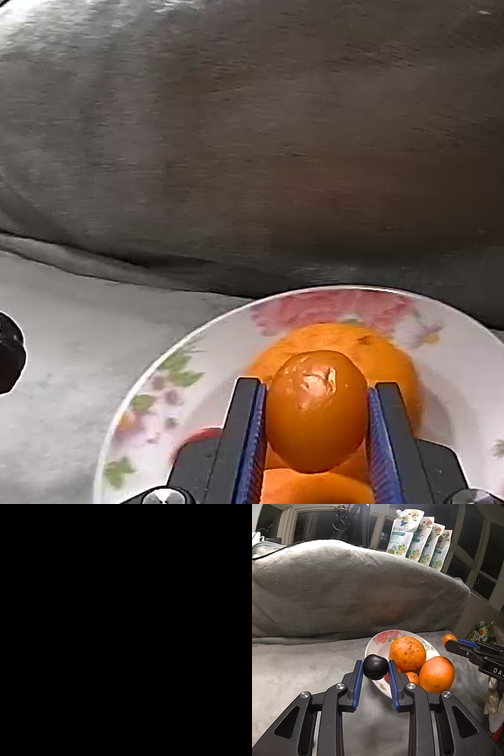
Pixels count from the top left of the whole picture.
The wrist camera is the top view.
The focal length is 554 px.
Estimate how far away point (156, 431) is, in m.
0.229
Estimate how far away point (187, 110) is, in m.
0.245
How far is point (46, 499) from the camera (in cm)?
23.0
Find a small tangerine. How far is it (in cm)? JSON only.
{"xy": [314, 409], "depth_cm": 11.1}
